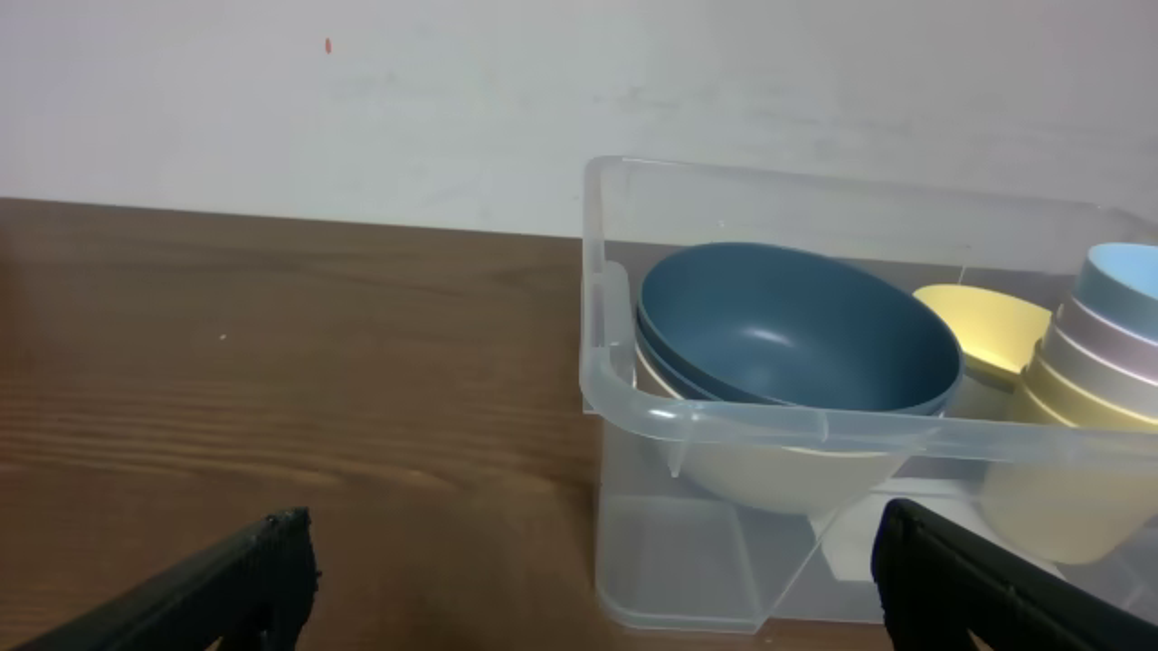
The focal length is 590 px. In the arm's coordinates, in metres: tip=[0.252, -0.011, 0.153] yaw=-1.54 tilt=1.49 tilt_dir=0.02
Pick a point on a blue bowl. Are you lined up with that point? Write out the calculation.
Blue bowl: pixel (782, 328)
Going straight down, the gripper lands: below the picture
Gap right in the picture ≈ 0.142 m
Gap up in the picture ≈ 0.257 m
Picture right, in the arm's axes = (cos(yaw), sin(yaw)) = (cos(-1.54), sin(-1.54)) = (0.031, -1.000)
Picture up, in the arm's axes = (-sin(yaw), cos(yaw)) = (1.000, 0.031)
Move = gap right × picture right + gap up × picture up = 0.142 × (0.031, -1.000) + 0.257 × (1.000, 0.031) = (0.261, -0.134) m
Target = tip + move = (0.252, -0.011) + (0.261, -0.134) = (0.513, -0.145) m
Distance to move = √(0.261² + (-0.134)²) = 0.293 m
Lined up (within 0.02 m)? 0.293 ≥ 0.02, so no
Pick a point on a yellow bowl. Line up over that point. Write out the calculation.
Yellow bowl: pixel (999, 324)
Going straight down, the gripper lands: below the picture
Gap right in the picture ≈ 0.306 m
Gap up in the picture ≈ 0.285 m
Picture right, in the arm's axes = (cos(yaw), sin(yaw)) = (cos(-1.54), sin(-1.54)) = (0.031, -1.000)
Picture up, in the arm's axes = (-sin(yaw), cos(yaw)) = (1.000, 0.031)
Move = gap right × picture right + gap up × picture up = 0.306 × (0.031, -1.000) + 0.285 × (1.000, 0.031) = (0.294, -0.297) m
Target = tip + move = (0.252, -0.011) + (0.294, -0.297) = (0.546, -0.308) m
Distance to move = √(0.294² + (-0.297)²) = 0.418 m
Lined up to begin with (within 0.02 m)? 0.418 ≥ 0.02, so no
